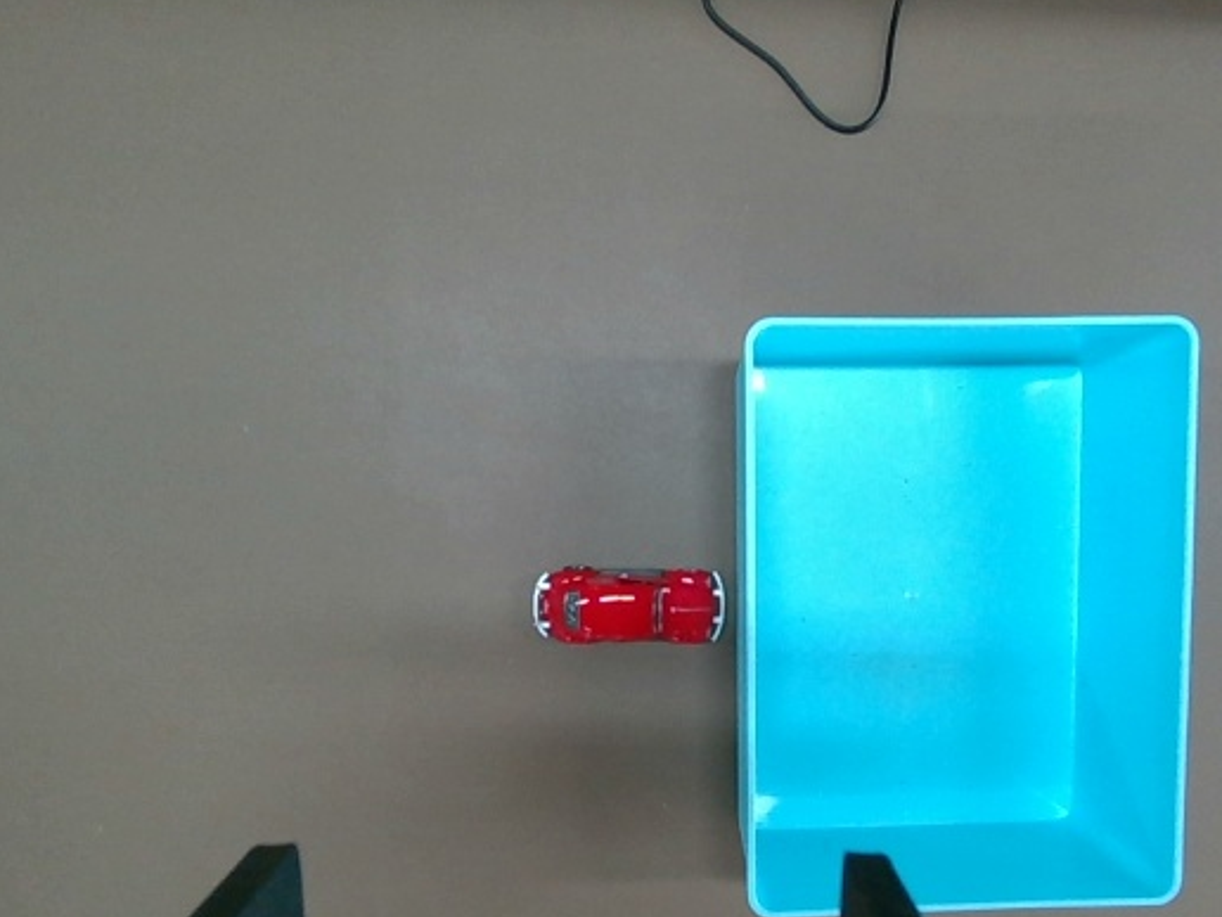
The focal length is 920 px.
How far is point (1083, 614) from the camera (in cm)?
58.3
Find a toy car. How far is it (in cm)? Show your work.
Pixel: (583, 607)
Edges: (534, 605), (723, 605)
Apparent span = 723 - 534 = 189 px
Actual span ≈ 11.6 cm
Depth = focal length * actual span / apparent span = 920 * 11.6 / 189 = 56.5 cm
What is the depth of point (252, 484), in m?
0.567
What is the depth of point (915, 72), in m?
0.566
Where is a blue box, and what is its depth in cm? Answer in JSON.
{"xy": [969, 489], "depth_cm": 58.2}
